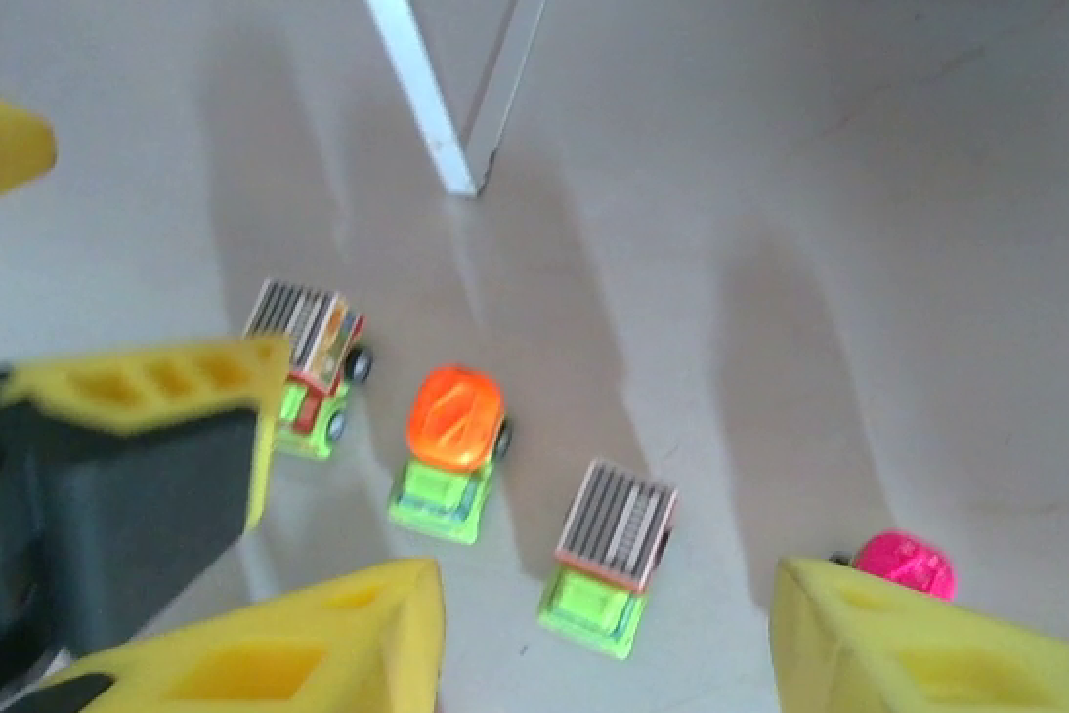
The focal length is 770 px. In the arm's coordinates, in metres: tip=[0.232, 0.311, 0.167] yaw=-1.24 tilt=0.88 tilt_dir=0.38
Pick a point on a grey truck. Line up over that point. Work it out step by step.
Grey truck: at (612, 530)
Where the gripper would land: (634, 631)
Offset right in the image ≈ -0.005 m
Offset up in the image ≈ 0.025 m
Image right, in the arm's axes = (cos(yaw), sin(yaw)) = (cos(-1.24), sin(-1.24)) = (0.325, -0.946)
Image up, in the arm's axes = (-sin(yaw), cos(yaw)) = (0.946, 0.325)
Move = offset right * image right + offset up * image up = -0.005 * (0.325, -0.946) + 0.025 * (0.946, 0.325) = (0.022, 0.013) m
Target = tip + move = (0.232, 0.311) + (0.022, 0.013) = (0.254, 0.324) m
Distance to move = sqrt(0.022^2 + 0.013^2) = 0.026 m
Lined up to begin with (within 0.02 m)? 0.026 >= 0.02, so no
